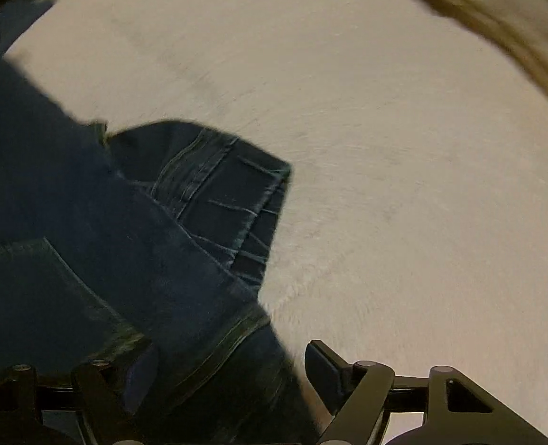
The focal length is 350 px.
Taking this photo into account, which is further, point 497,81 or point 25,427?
point 497,81

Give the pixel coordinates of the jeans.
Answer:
(42, 218)

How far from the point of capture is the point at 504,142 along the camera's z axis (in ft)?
0.83

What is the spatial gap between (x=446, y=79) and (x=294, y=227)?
0.679ft

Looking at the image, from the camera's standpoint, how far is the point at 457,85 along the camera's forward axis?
0.905 feet

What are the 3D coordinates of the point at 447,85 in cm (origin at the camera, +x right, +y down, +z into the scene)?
(15.9, -12.5, 27.6)

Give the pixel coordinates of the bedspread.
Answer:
(375, 171)

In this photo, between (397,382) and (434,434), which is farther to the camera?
(397,382)

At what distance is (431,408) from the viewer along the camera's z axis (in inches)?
2.62

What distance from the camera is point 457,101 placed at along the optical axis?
268 millimetres

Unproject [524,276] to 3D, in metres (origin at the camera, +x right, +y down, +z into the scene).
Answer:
(0.184, 0.032, 0.207)

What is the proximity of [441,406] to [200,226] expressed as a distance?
0.18 m

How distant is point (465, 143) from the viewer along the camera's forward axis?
0.821 ft

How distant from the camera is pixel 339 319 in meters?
0.20

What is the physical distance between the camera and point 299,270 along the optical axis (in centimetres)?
21.2

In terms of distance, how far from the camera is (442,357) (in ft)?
0.62

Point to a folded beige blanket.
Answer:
(493, 5)

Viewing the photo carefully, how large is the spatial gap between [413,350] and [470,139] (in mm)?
174

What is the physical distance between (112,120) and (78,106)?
0.05 m
